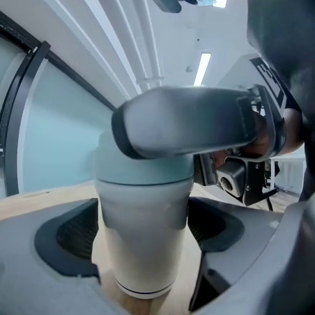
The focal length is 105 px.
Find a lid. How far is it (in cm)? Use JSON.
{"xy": [140, 171], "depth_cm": 5.7}
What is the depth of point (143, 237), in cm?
6.2
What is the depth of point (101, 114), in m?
1.520
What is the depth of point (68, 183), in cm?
89.4
